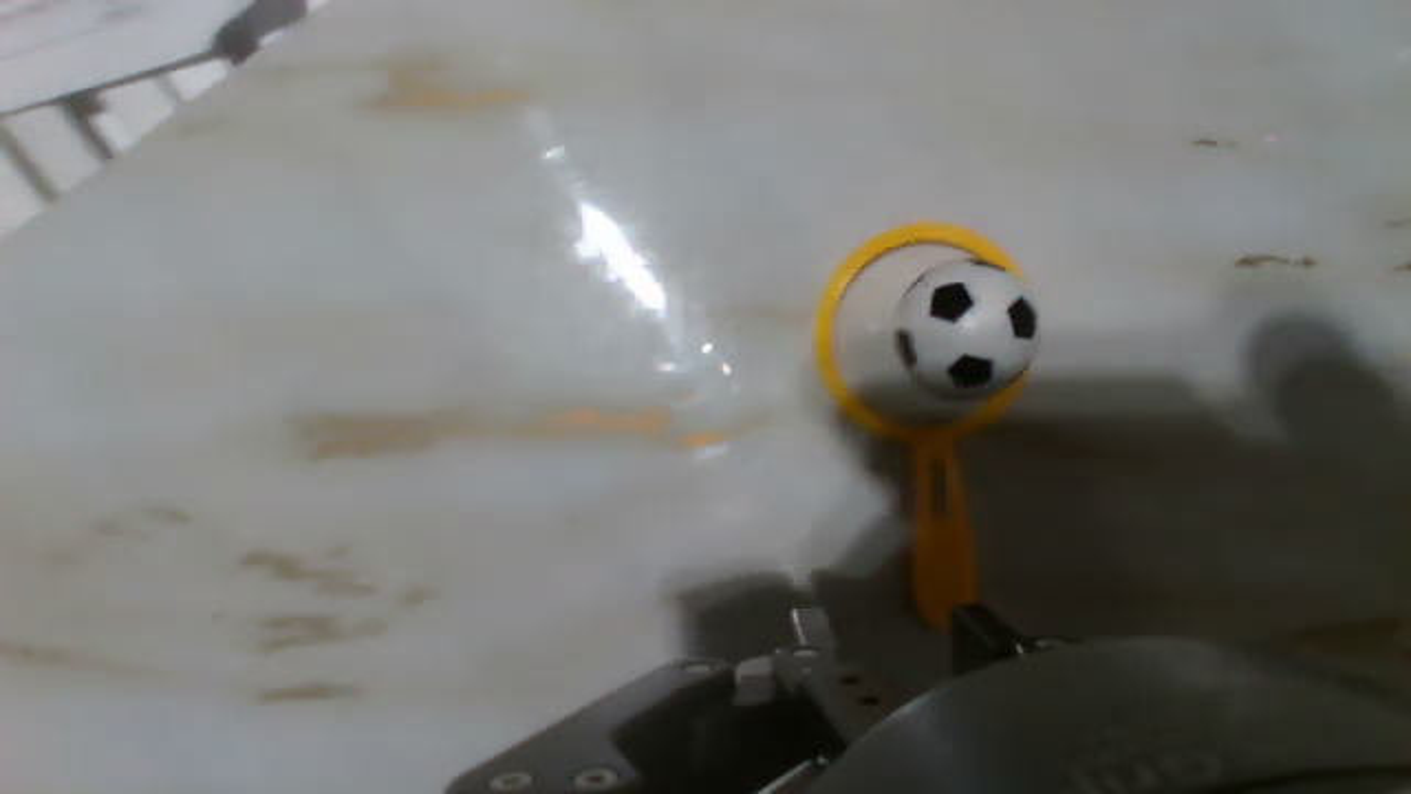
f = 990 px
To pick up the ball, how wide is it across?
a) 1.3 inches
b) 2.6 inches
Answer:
a)
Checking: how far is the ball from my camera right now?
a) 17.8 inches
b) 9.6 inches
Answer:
b)
